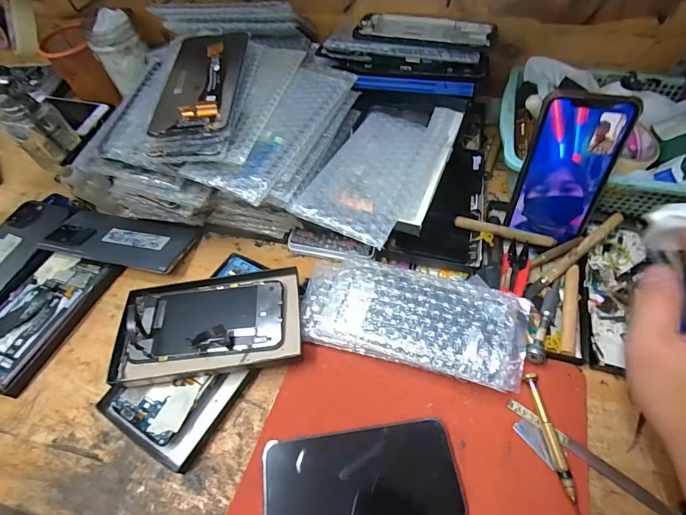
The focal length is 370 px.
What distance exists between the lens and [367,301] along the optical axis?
0.346 meters

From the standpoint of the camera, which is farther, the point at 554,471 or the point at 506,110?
the point at 506,110

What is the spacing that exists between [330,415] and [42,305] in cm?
31.1

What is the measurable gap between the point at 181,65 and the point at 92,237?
0.213 meters

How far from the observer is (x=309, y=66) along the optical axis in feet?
1.342

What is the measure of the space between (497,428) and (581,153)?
0.252m

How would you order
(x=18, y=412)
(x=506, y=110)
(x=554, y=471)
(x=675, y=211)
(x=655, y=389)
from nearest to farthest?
(x=655, y=389) < (x=675, y=211) < (x=554, y=471) < (x=18, y=412) < (x=506, y=110)

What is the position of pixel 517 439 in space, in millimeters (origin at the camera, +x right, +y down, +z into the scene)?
(138, 144, 295)

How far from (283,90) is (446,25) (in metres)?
0.214

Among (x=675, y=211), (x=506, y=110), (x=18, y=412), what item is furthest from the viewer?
(x=506, y=110)

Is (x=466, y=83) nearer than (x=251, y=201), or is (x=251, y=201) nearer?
(x=251, y=201)

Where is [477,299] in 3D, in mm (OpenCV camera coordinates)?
(120, 38, 333)

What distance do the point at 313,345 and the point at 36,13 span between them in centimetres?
59.5

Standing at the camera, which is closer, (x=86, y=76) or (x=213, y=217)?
(x=213, y=217)

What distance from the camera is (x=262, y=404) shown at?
0.330 metres

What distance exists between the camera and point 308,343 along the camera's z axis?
0.350 metres

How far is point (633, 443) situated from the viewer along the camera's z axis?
11.53 inches

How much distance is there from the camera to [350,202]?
32.9cm

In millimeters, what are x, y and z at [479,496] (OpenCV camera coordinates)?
(101, 178, 277)

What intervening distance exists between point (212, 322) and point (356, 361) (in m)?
0.142

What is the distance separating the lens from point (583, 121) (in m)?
0.321

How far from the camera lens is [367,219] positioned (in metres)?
0.315

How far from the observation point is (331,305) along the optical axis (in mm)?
352
